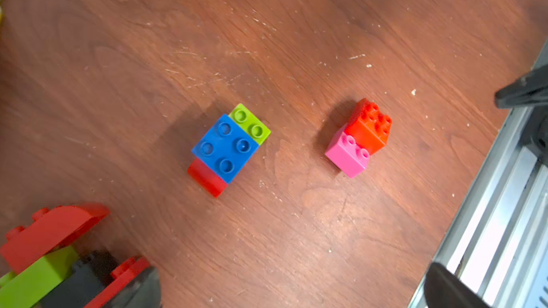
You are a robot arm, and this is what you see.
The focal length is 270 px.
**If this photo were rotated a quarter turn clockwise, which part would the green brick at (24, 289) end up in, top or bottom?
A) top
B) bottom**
A)

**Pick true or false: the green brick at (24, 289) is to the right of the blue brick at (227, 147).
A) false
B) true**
A)

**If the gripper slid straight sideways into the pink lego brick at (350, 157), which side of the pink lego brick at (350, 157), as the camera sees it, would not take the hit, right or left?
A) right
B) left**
A)

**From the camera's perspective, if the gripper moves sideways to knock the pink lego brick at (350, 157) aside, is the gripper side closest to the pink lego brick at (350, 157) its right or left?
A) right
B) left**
A)

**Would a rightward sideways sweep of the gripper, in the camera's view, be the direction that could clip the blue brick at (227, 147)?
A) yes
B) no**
B)

